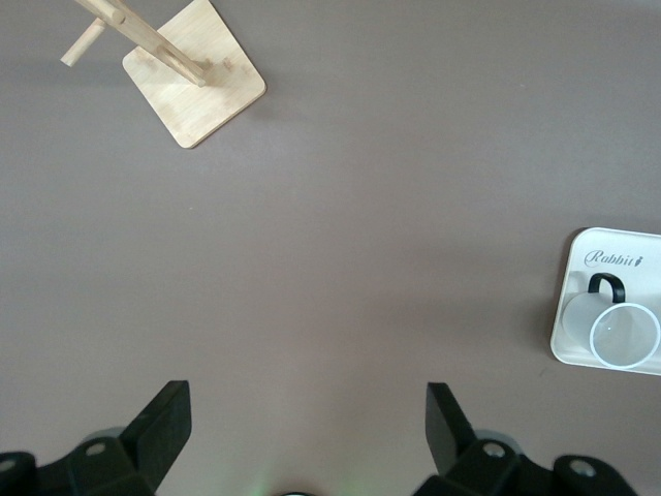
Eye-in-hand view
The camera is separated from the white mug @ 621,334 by 612 mm.
